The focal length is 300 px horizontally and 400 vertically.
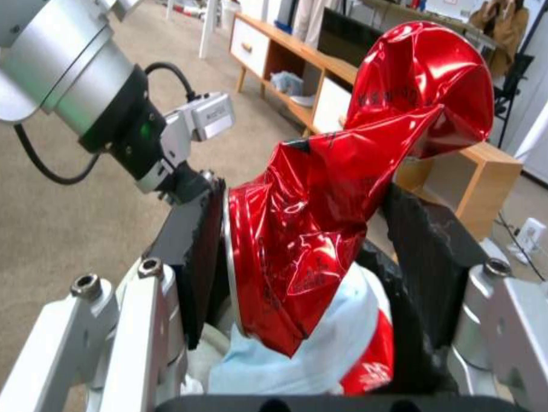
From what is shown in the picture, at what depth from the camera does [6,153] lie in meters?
0.916

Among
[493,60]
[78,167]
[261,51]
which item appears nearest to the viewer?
[78,167]

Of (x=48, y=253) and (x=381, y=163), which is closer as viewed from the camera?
(x=381, y=163)

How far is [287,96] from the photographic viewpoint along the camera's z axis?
167.8 centimetres

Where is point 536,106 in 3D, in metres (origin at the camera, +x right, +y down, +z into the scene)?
(2.689, -0.767, 2.971)

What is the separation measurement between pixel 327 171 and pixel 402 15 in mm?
2979

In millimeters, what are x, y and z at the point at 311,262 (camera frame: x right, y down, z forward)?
(15, 17, 117)

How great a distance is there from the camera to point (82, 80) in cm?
21.2

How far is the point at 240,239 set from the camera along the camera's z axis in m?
0.116

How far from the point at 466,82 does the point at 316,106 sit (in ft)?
4.714

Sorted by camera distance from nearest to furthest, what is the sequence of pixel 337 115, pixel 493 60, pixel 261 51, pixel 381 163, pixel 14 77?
pixel 381 163 → pixel 14 77 → pixel 337 115 → pixel 261 51 → pixel 493 60

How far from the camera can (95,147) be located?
231mm

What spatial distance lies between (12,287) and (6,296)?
19 mm

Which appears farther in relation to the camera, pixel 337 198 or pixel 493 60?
pixel 493 60

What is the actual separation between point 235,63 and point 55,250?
2328mm

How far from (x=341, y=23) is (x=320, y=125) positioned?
610 millimetres

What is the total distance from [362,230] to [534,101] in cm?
397.7

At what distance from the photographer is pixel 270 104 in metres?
2.160

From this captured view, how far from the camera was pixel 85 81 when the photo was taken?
0.699ft

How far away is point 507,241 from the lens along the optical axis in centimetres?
163.4

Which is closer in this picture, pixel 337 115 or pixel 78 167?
pixel 78 167

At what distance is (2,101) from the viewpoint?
20.4cm

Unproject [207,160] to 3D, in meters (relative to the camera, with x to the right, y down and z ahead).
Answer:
(-0.285, -0.148, 1.267)
